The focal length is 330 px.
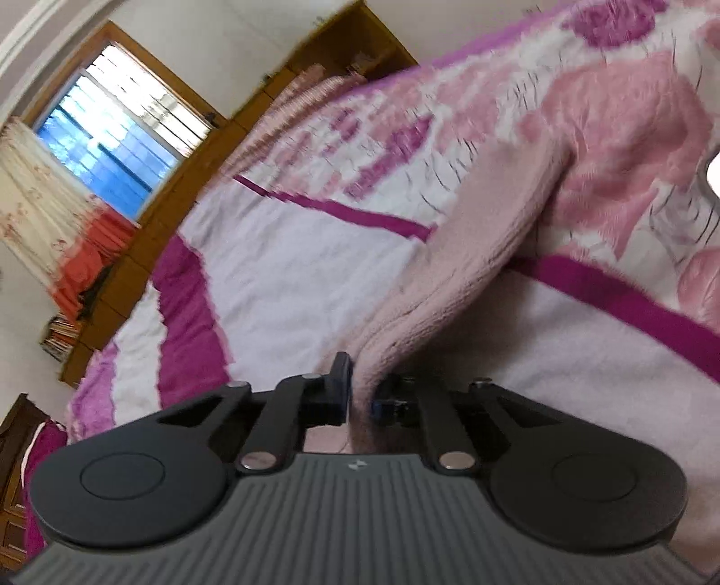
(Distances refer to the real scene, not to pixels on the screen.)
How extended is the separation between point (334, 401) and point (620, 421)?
0.299ft

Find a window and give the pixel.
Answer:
(113,135)

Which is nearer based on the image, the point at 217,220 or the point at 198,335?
the point at 198,335

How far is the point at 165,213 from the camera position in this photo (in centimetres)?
192.7

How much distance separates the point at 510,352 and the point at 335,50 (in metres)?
2.11

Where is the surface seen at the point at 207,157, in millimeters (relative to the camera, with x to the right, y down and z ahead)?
(-1015, -826, 1975)

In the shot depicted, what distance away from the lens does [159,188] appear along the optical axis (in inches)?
91.08

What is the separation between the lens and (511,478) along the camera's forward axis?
47mm

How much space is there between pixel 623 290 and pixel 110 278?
2.47 metres

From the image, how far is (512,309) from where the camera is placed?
0.13 metres

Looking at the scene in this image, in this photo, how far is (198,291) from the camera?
58.8cm

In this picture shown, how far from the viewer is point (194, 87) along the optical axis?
2.11 m

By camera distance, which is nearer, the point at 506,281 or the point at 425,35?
the point at 506,281

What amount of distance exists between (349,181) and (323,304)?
0.16m

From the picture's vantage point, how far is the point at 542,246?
12.7 centimetres

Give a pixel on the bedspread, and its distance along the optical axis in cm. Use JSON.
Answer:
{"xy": [288, 270], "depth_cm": 32.3}

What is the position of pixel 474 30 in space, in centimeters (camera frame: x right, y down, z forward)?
(51.6, -112.0, 112.1)

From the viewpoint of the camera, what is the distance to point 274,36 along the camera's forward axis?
2119mm

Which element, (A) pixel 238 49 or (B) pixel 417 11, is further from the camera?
(A) pixel 238 49
